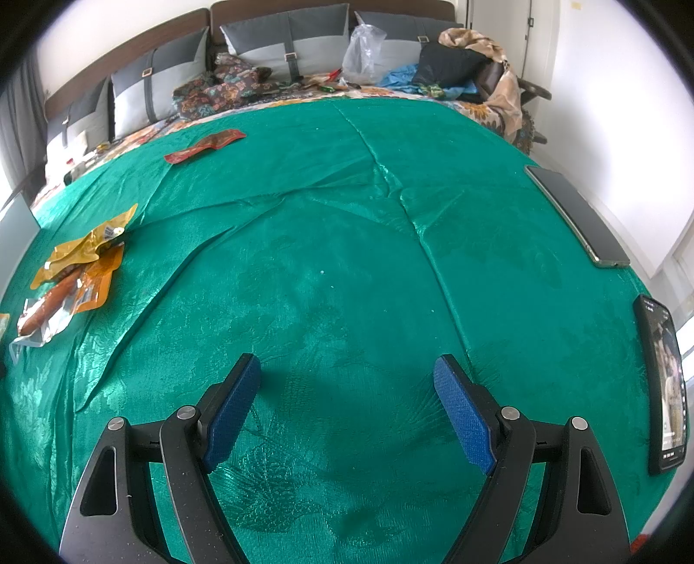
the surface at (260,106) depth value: 0.688 meters
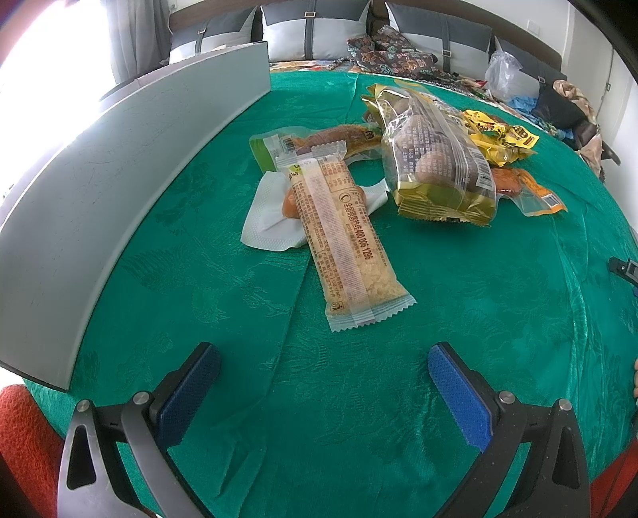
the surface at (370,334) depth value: 0.116 meters
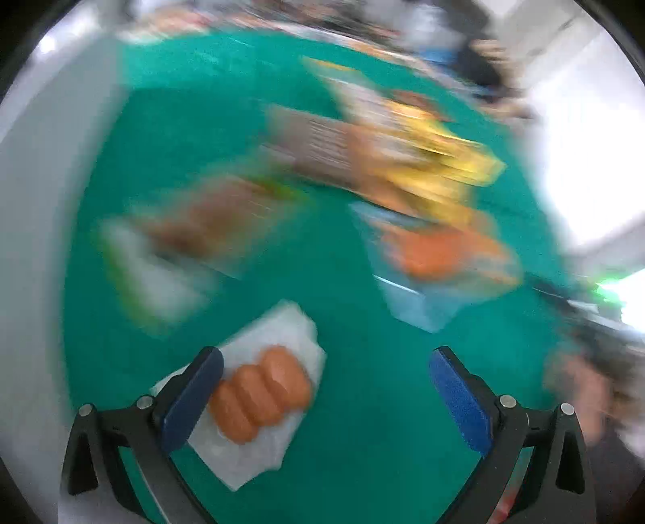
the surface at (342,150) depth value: 0.167 meters
